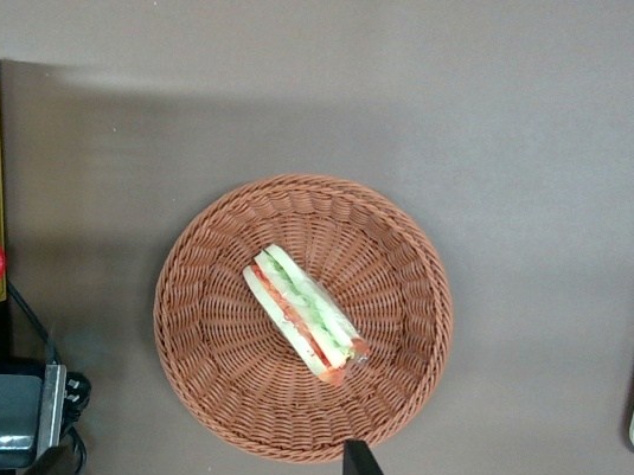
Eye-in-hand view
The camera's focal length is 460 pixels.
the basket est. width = 0.292 metres
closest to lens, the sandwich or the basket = The sandwich
